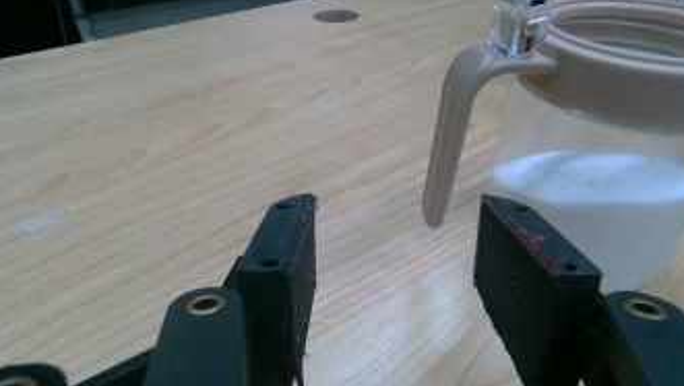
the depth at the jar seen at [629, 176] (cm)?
14.4
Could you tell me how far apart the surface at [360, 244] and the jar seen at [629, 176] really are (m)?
0.108
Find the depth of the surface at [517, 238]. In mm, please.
81
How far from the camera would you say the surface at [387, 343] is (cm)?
16.0
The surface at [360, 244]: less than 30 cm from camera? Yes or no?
yes
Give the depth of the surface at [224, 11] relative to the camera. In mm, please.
1625
